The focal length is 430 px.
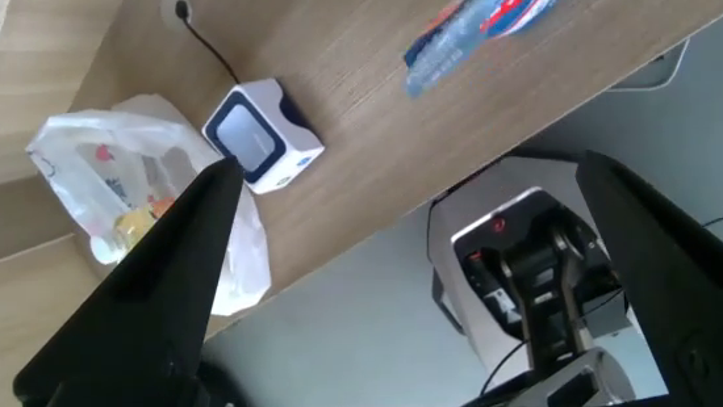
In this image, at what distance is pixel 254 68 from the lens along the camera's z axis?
1.731ft

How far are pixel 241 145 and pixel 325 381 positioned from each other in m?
1.489

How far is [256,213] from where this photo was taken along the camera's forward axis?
598 mm

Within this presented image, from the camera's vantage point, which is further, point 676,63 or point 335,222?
point 676,63

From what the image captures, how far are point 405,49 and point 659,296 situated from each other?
383mm

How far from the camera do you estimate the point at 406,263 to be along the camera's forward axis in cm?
139.1

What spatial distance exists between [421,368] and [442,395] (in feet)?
0.384

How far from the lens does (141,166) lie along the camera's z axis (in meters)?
0.664

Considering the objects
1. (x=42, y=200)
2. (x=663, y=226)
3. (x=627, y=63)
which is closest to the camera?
(x=663, y=226)

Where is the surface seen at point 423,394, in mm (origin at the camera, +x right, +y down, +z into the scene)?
(222, 675, 1528)

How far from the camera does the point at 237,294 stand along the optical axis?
1.952 feet

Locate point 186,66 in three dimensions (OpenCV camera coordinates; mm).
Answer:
(-238, -187, 582)

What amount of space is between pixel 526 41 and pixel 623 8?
0.076 m

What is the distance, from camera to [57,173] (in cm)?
57.2

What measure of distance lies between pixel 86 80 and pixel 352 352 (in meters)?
1.278

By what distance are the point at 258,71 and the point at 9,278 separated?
662 millimetres

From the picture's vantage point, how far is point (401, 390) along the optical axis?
5.164ft

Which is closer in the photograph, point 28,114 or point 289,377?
point 28,114

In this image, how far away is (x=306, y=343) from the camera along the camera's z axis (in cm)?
174.4

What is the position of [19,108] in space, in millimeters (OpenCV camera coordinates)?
(-526, -147, 665)

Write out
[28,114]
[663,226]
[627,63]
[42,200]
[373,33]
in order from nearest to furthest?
[663,226]
[627,63]
[373,33]
[28,114]
[42,200]

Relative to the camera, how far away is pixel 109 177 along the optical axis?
62.7 cm
